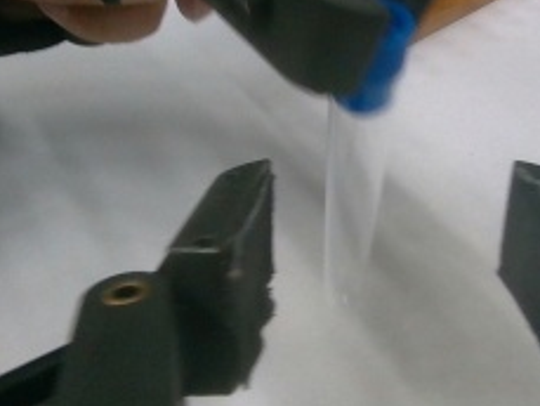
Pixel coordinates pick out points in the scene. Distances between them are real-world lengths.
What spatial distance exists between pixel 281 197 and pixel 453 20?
208mm

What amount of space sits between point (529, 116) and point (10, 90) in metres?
0.349

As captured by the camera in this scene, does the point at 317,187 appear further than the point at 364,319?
Yes

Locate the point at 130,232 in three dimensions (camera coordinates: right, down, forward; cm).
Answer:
(-7.2, 1.5, 28.3)

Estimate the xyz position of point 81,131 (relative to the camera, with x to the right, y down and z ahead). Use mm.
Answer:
(-118, -46, 340)

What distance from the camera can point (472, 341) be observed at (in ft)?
0.717

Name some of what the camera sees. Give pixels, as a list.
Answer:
- tube (352,201)
- blue cap (383,60)

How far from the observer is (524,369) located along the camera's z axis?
20.7 centimetres

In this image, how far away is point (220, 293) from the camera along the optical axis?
0.077 meters

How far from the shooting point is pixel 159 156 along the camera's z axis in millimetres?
316

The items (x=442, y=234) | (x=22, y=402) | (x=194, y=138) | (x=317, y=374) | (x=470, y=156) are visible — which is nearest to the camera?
(x=22, y=402)

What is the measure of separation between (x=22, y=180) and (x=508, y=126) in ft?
0.956

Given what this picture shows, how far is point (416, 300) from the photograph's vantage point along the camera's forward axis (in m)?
0.234

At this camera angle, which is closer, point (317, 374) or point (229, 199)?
point (229, 199)

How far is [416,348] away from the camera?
0.724ft

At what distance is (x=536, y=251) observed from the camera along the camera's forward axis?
88 millimetres

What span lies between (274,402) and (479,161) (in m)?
0.171

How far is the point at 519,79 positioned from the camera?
322 mm
